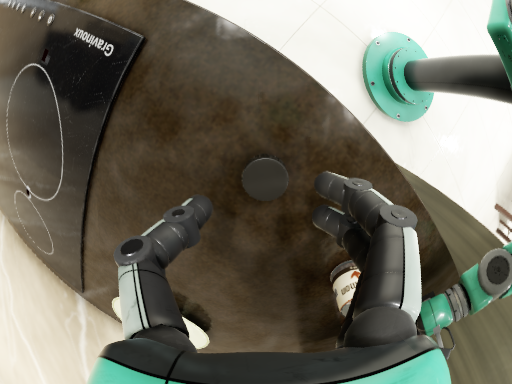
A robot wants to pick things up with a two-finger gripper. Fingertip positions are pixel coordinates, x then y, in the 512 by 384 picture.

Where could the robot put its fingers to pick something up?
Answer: [[229, 176], [299, 174]]

